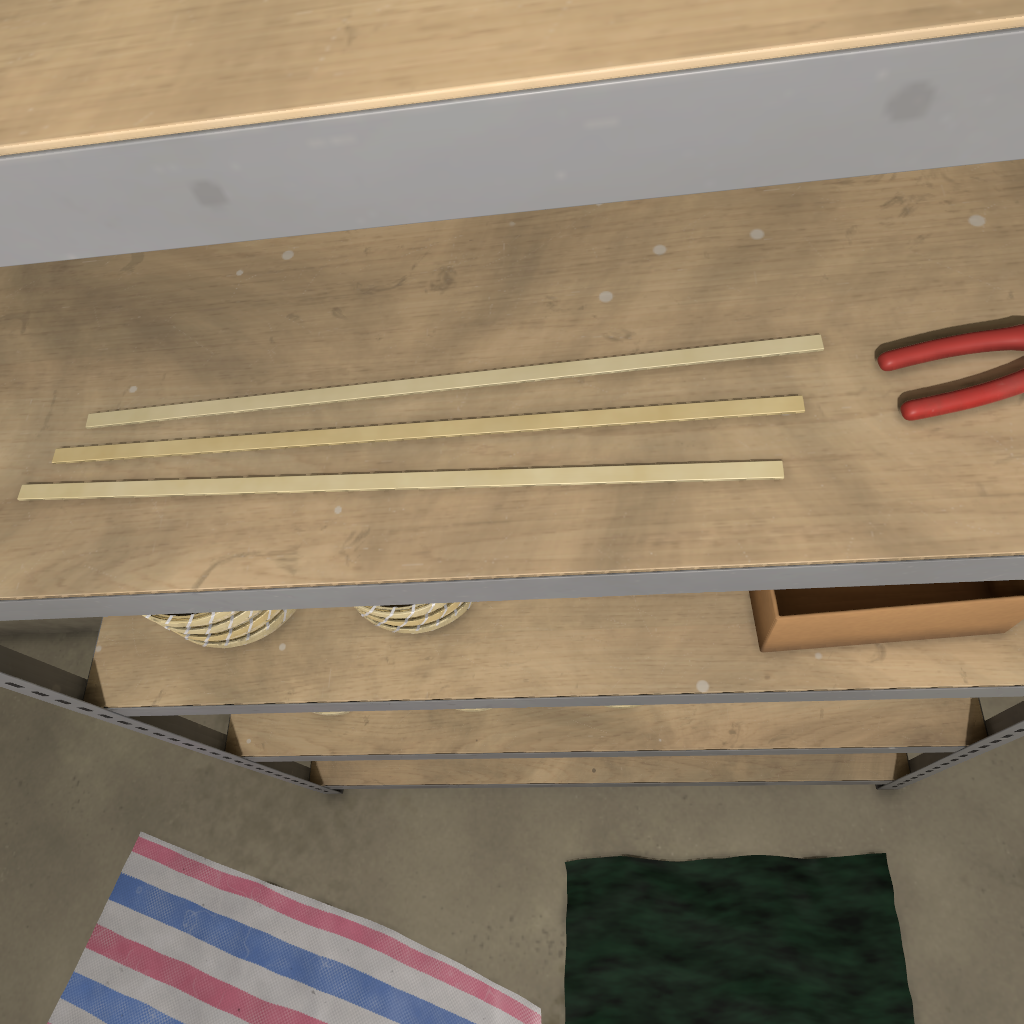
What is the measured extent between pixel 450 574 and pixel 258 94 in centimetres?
35.0

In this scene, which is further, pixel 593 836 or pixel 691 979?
pixel 593 836

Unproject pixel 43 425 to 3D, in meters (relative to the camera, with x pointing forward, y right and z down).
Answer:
(0.639, -0.373, -0.069)

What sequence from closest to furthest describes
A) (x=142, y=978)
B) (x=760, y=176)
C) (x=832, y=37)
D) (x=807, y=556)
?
1. (x=832, y=37)
2. (x=760, y=176)
3. (x=807, y=556)
4. (x=142, y=978)

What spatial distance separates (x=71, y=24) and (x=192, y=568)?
37.7cm

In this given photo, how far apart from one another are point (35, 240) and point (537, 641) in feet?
2.21

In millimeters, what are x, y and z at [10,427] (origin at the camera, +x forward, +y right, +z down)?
(643, -402, -68)

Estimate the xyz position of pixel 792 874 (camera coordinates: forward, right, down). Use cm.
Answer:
(143.5, 50.2, 64.9)

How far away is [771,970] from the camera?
4.522 feet

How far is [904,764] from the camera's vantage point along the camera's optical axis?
139.7cm

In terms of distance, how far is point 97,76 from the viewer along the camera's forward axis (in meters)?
0.23

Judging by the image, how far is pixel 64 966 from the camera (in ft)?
5.08

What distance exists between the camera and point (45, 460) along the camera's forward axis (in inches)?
24.54

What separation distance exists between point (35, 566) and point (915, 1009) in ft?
4.86

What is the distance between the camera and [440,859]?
5.032 ft

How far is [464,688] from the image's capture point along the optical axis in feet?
2.80

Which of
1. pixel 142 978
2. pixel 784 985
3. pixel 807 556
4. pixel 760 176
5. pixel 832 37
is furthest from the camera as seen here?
pixel 142 978

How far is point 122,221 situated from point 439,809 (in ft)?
4.88

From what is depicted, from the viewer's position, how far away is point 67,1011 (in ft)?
4.96

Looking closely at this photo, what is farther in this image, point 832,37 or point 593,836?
point 593,836

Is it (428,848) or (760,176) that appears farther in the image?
(428,848)

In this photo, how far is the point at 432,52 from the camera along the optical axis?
8.56 inches

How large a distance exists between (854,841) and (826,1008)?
274mm
